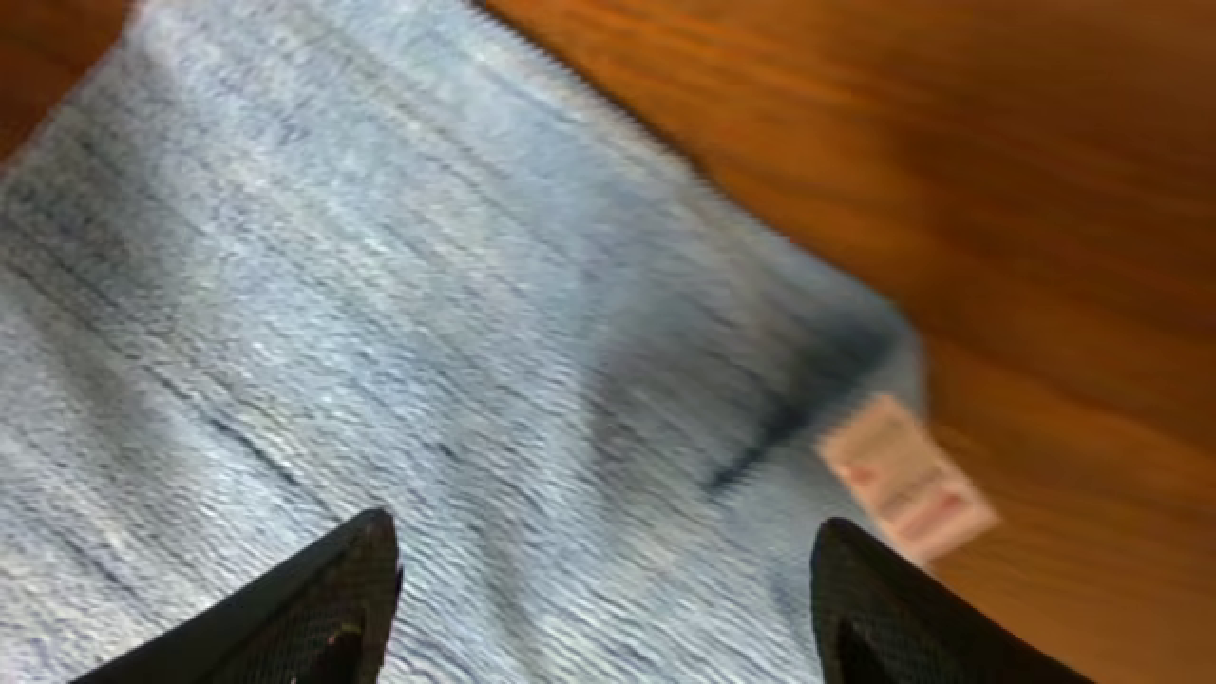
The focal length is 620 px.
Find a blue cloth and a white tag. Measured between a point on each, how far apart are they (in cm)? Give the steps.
Blue cloth: pixel (382, 287), depth ≈ 16.8 cm
White tag: pixel (931, 512), depth ≈ 16.1 cm
Difference in the image plane ≈ 15.8 cm
Depth difference = 16.8 − 16.1 = 0.7 cm
Total distance = √(difference in the image plane² + depth difference²) = √(15.8² + 0.7²) = 15.8 cm
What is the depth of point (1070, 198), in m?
0.165
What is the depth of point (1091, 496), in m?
0.160
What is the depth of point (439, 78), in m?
0.171
